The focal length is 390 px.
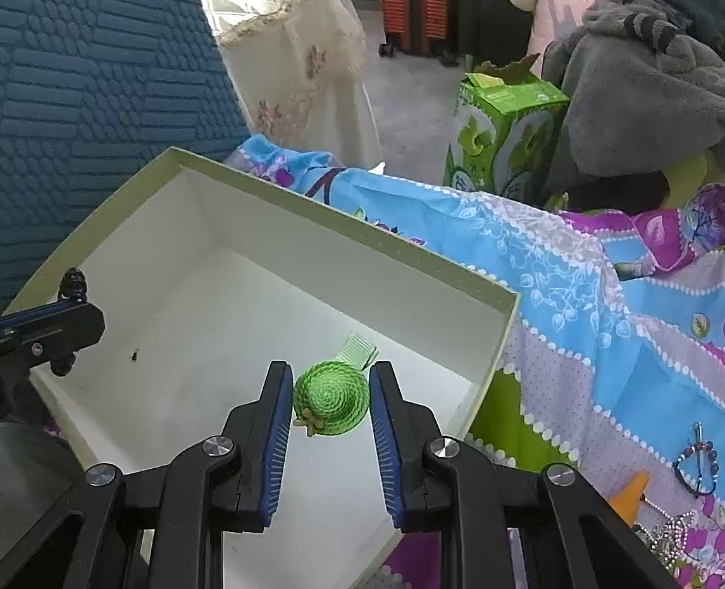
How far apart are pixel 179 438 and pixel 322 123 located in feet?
1.74

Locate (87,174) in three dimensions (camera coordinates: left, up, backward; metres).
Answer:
(0.191, 0.082, -0.213)

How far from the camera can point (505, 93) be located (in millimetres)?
535

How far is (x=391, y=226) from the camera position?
0.32 metres

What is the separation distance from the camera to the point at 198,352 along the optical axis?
26.2 centimetres

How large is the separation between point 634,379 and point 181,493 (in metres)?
0.28

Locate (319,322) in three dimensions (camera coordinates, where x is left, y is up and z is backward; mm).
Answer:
(30, -19, -269)

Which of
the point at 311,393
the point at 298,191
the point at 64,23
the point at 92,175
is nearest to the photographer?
the point at 311,393

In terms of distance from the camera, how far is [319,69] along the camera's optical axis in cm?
52.2

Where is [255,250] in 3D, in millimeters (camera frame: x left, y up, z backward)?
(78, 32, -278)

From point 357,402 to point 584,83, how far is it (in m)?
0.60

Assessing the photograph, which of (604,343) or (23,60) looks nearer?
(23,60)

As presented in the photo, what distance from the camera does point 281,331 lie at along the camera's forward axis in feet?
0.88

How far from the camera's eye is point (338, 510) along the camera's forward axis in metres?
0.20

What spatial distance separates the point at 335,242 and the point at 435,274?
58 millimetres

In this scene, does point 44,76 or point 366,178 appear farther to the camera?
point 366,178

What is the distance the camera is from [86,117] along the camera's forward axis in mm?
195

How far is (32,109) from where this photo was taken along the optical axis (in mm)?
154

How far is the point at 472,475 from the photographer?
7.1 cm

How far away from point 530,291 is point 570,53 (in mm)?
553

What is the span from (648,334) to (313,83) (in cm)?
53.2

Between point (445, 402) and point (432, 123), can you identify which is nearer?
point (445, 402)

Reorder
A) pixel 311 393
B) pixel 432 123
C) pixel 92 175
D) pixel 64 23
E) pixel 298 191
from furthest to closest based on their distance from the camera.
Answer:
pixel 432 123 > pixel 298 191 > pixel 92 175 > pixel 64 23 > pixel 311 393
